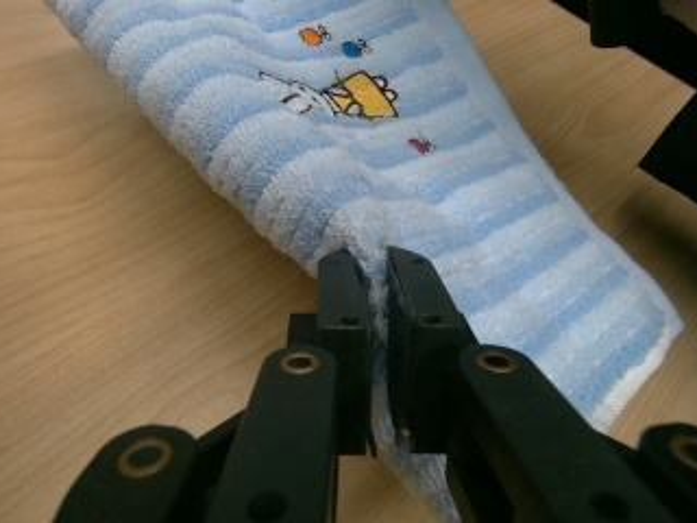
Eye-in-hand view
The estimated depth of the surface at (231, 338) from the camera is 15.2 cm.
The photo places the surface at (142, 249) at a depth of 16.3 cm.
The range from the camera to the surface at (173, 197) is 17.9 cm.
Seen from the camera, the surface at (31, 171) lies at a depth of 17.1 cm.
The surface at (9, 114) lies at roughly 18.4 cm from the camera.
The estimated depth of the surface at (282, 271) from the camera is 17.1 cm.
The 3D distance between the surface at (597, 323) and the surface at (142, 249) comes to 16.6 cm.
